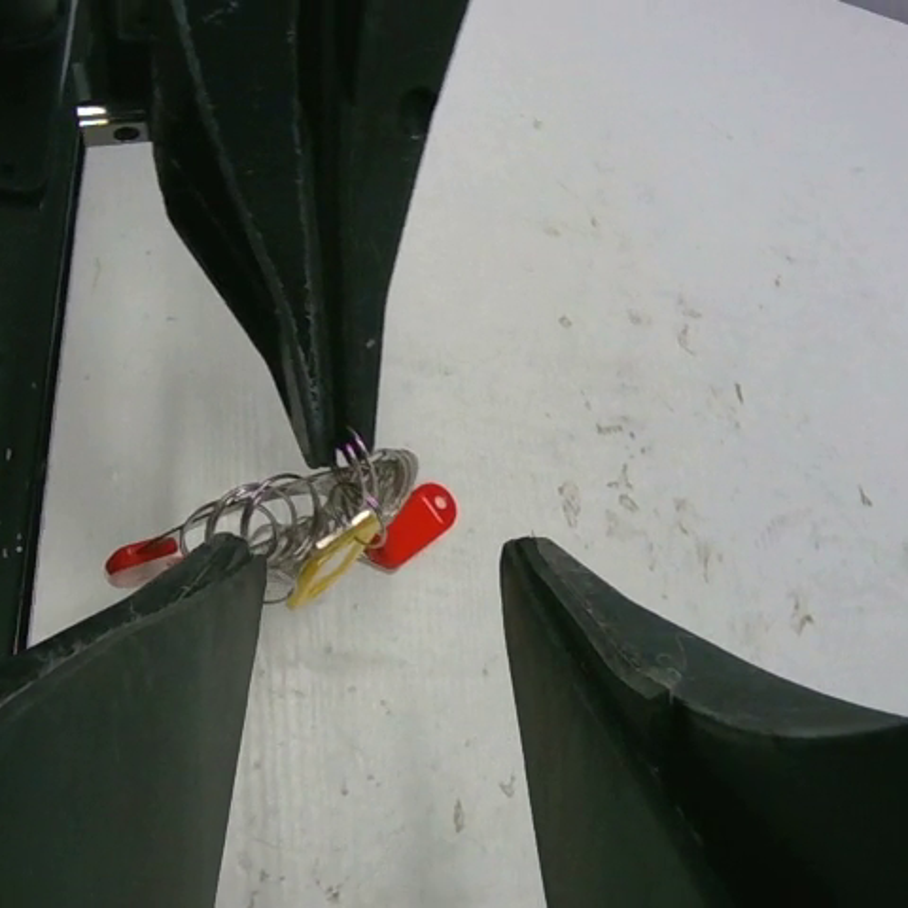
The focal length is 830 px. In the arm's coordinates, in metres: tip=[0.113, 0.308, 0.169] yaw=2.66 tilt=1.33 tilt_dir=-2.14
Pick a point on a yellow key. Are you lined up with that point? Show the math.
Yellow key: at (330, 558)
Going straight down, the gripper lands at: (225, 695)
Gap right in the image ≈ 0.006 m
Gap up in the image ≈ 0.017 m
Image right, in the arm's axes = (cos(yaw), sin(yaw)) = (cos(2.66), sin(2.66)) = (-0.886, 0.463)
Image up, in the arm's axes = (-sin(yaw), cos(yaw)) = (-0.463, -0.886)
Move = gap right × image right + gap up × image up = 0.006 × (-0.886, 0.463) + 0.017 × (-0.463, -0.886) = (-0.013, -0.012) m
Target = tip + move = (0.113, 0.308) + (-0.013, -0.012) = (0.100, 0.296) m
Length of the move = √((-0.013)² + (-0.012)²) = 0.018 m
Lined up (within 0.02 m)? 0.018 < 0.02, so yes
